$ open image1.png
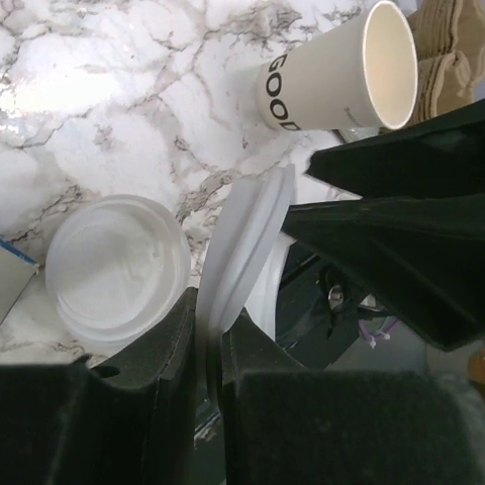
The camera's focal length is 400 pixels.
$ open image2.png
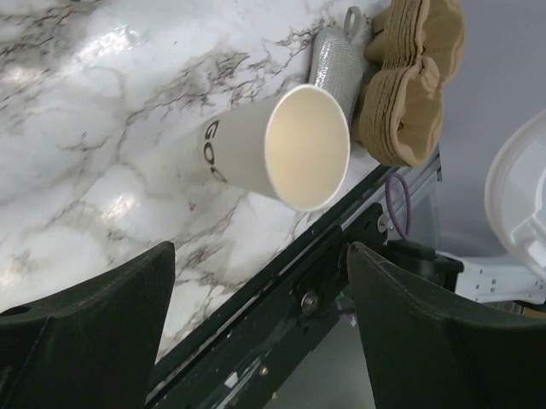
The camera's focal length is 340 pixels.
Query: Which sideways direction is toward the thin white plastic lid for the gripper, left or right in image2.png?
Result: right
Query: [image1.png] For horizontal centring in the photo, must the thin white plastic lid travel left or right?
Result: right
